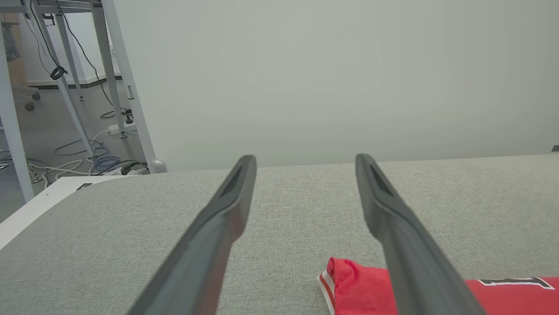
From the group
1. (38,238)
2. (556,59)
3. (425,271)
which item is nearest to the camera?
(425,271)

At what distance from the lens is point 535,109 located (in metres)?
0.598

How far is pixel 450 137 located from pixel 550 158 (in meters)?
0.214

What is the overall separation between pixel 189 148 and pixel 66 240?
417 millimetres

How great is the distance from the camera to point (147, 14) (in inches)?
21.88

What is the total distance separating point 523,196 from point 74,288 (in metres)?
0.584

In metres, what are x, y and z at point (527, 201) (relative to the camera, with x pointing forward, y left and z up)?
(0.336, -0.357, -0.065)

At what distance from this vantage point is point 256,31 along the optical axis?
1.830 feet

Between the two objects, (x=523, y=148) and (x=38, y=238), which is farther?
(x=523, y=148)

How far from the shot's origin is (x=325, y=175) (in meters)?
0.431

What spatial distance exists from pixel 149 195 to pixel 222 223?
0.381 meters

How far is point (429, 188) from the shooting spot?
377mm

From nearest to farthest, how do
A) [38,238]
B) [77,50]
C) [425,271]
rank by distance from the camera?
[425,271] < [38,238] < [77,50]

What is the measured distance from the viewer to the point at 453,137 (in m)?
0.652

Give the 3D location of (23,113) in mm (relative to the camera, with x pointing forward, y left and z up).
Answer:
(2042, 2056, 349)

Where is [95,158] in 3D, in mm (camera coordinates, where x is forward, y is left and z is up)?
(1315, 929, -2)

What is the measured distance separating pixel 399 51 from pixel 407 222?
601mm

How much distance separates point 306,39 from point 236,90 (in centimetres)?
20.7

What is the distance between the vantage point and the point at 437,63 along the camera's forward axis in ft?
1.845

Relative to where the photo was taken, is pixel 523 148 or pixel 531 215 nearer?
pixel 531 215

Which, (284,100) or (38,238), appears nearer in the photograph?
(38,238)

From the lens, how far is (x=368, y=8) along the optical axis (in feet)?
1.700

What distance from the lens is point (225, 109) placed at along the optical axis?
2.163ft
